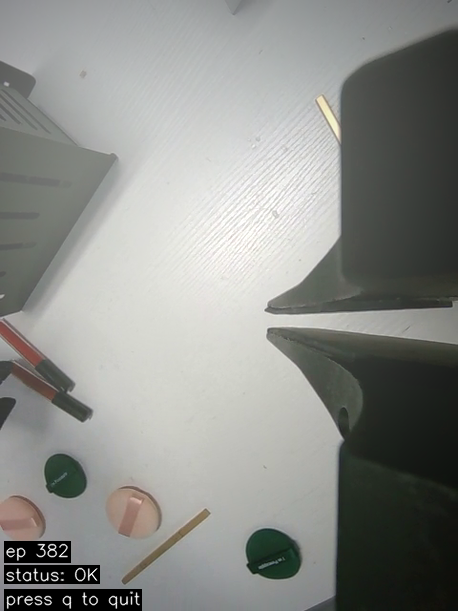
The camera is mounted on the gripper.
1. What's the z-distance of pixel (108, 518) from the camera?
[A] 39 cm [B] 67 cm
A
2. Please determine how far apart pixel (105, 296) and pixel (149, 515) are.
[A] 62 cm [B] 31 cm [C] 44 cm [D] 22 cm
D
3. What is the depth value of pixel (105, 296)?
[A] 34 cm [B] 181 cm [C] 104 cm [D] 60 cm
A
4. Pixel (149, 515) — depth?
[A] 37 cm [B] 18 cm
A
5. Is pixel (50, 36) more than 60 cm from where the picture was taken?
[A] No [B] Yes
A
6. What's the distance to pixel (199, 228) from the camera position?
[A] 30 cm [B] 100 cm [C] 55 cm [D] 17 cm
A
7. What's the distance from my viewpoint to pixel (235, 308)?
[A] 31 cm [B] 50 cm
A
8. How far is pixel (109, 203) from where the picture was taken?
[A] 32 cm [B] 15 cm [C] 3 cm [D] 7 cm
A
